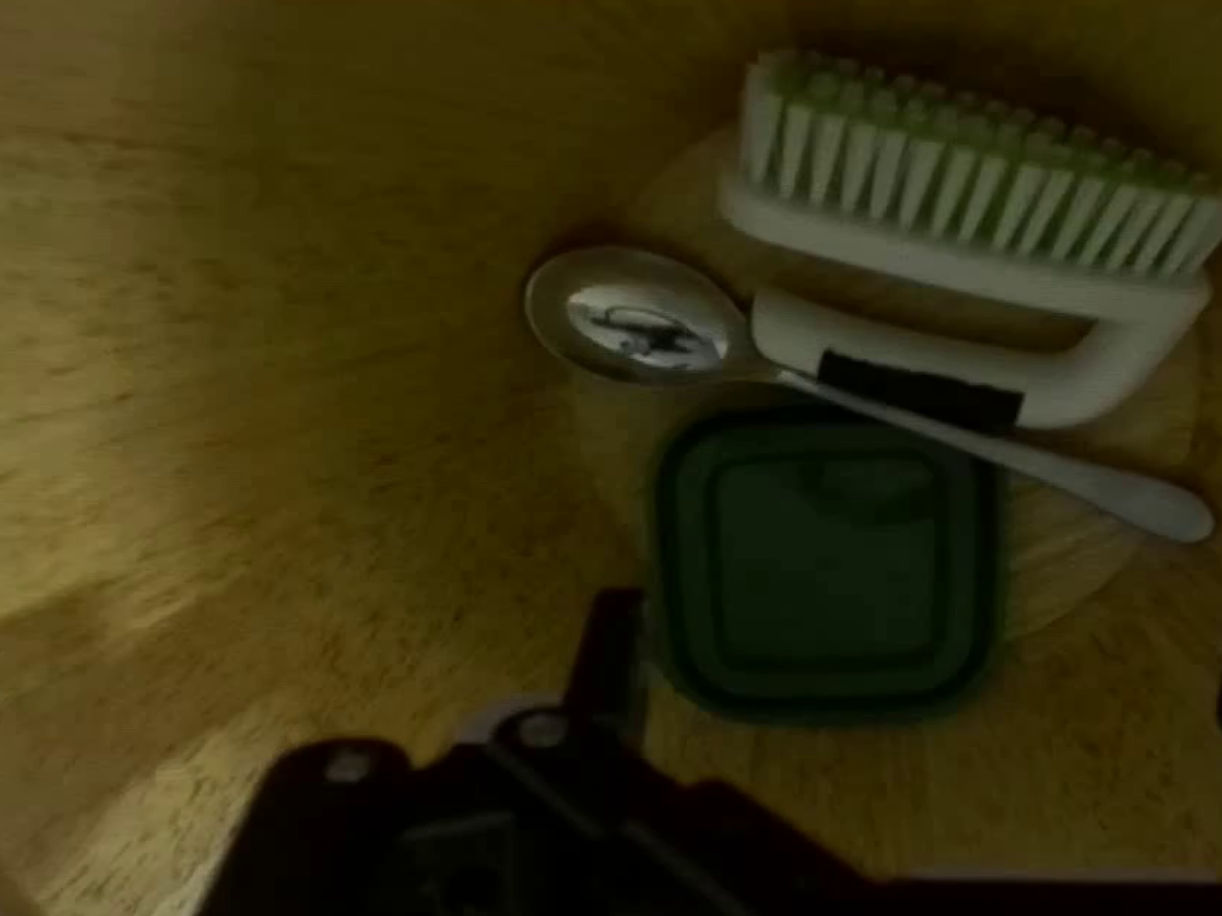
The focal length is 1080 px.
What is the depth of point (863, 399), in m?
0.257
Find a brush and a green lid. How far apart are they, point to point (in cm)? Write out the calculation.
Brush: at (958, 238), depth ≈ 22.3 cm
Green lid: at (830, 571), depth ≈ 27.8 cm
Gap in the image plane ≈ 7.5 cm
Depth gap = 27.8 − 22.3 = 5.5 cm
Total distance = √(gap in the image plane² + depth gap²) = √(7.5² + 5.5²) = 9.3 cm
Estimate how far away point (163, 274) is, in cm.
17.2
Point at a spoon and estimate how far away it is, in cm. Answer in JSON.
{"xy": [663, 328], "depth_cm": 25.7}
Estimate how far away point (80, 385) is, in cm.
16.9
